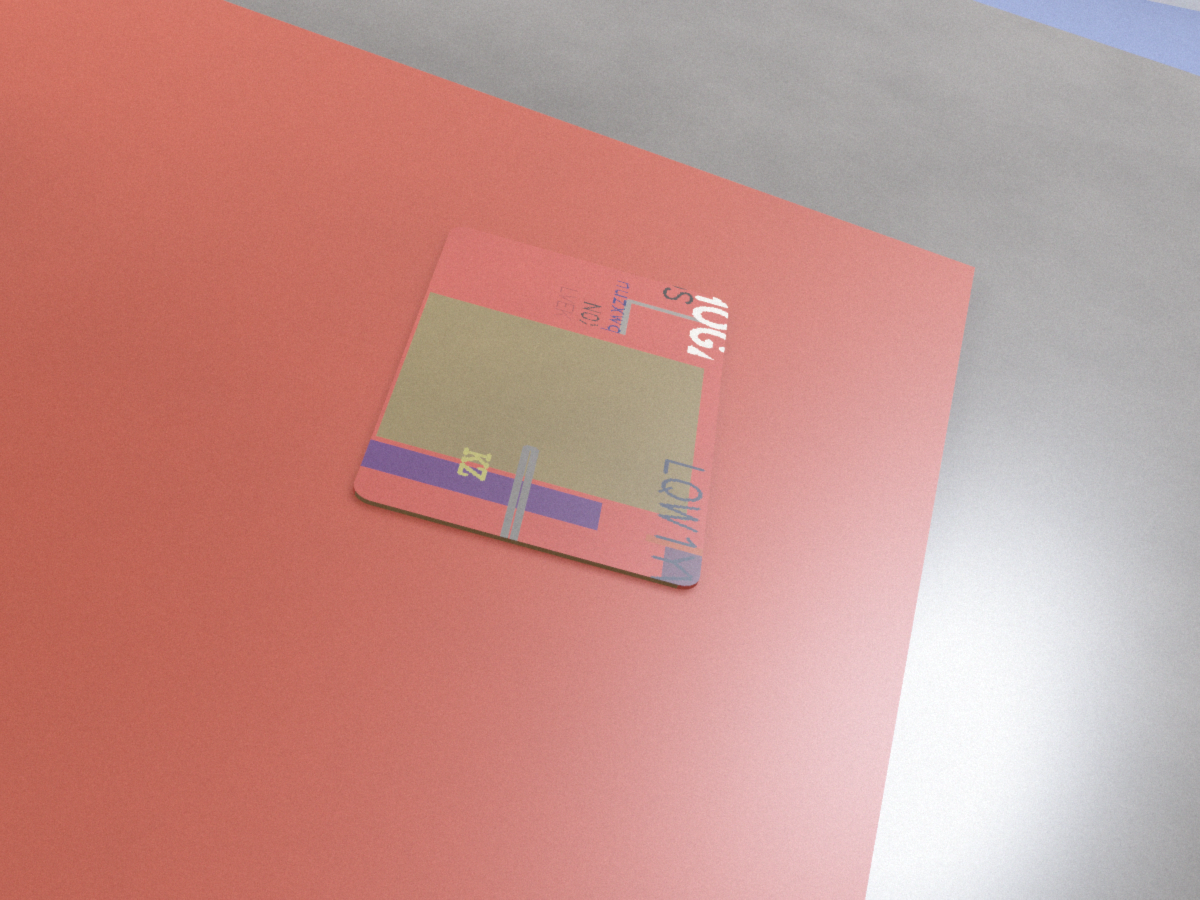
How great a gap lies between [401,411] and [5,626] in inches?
3.04

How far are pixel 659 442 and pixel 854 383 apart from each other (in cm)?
5.0

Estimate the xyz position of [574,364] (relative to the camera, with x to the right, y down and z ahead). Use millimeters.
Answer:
(-4, -15, 311)

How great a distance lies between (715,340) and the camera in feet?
1.08

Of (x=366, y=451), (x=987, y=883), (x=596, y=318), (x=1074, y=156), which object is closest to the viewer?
(x=987, y=883)

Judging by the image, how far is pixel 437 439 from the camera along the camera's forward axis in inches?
11.20

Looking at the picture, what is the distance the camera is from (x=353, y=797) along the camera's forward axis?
22.4 centimetres

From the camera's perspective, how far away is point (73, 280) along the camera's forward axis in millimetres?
295

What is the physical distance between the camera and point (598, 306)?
328mm

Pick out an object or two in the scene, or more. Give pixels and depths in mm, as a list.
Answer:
- card (555, 409): 299 mm

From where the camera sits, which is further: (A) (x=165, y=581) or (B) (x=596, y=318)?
(B) (x=596, y=318)

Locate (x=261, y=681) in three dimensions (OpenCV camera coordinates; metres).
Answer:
(-0.044, 0.030, 0.235)

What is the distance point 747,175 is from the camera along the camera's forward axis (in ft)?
1.29

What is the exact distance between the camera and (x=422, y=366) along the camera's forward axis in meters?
0.30

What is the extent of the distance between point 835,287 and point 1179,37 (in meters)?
3.27

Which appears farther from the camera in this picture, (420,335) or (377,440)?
(420,335)

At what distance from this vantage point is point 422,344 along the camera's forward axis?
0.30 meters

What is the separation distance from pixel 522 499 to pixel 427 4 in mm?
184
